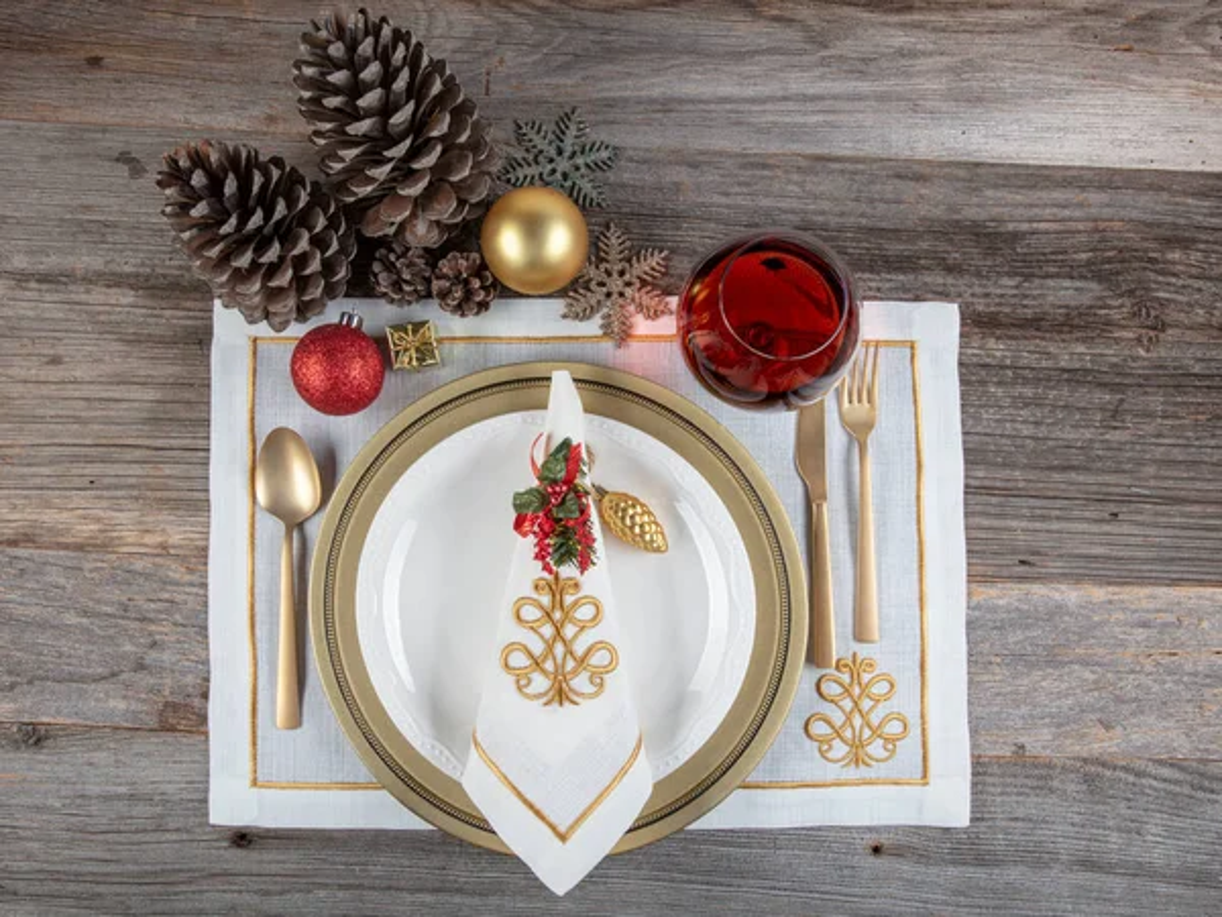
Could you tell me whether the gold rimmed charger plate at pixel column 664, row 428 would fit into a gap 30 inches wide? Return a boolean.
=> True
Give your best guess for how wide the white dinner plate at pixel column 471, row 571 is.
=> Close to 10.5 inches.
Need the gold fork's length.
=> It's 8.0 inches long.
Depth to the gold rimmed charger plate at pixel column 664, row 428, please.
=> Maybe 30.6 inches.
Compute the real length of the white linen placemat.
=> around 20.4 inches
